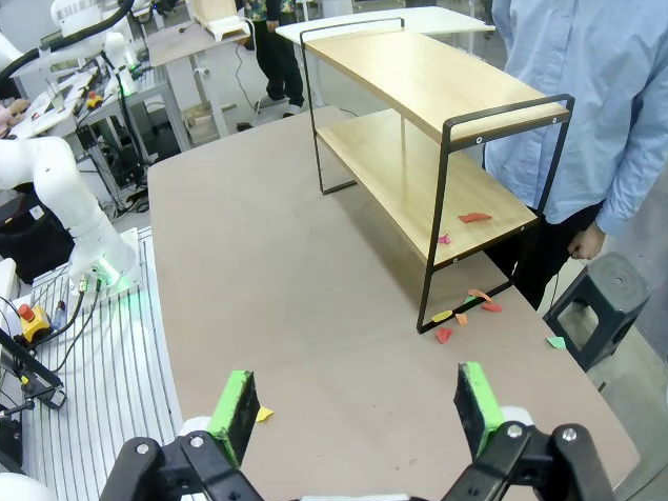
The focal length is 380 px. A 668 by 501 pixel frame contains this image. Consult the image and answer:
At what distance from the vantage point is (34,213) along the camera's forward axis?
1696 millimetres

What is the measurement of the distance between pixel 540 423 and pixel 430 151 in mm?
482

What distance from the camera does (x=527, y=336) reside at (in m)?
0.555

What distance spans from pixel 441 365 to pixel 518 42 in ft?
2.017

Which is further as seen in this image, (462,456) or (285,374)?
(285,374)

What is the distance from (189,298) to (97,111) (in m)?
1.825

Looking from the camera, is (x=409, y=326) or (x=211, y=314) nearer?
(x=409, y=326)

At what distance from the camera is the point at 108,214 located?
2.262 m

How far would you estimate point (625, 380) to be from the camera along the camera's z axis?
1209mm

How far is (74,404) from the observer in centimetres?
66.8

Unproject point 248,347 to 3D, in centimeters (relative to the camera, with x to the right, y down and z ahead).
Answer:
(-13.8, 15.8, 59.4)

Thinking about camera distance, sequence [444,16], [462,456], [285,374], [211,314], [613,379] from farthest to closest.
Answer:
[444,16] > [613,379] > [211,314] > [285,374] > [462,456]

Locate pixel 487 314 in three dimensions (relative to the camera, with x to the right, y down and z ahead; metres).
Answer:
(0.256, 0.105, 0.593)

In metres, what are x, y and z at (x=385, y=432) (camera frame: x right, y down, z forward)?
(0.072, 0.251, 0.483)

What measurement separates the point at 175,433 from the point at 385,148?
66.2cm

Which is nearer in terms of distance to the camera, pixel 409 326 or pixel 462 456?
pixel 462 456

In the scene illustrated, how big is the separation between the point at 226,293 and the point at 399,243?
0.336 m

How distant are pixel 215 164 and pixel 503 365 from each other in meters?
0.837

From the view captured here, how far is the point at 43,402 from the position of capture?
2.064 feet

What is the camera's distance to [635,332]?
133.8cm

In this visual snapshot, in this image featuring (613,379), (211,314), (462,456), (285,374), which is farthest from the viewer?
(613,379)

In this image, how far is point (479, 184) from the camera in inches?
22.49

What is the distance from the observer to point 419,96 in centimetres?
40.5
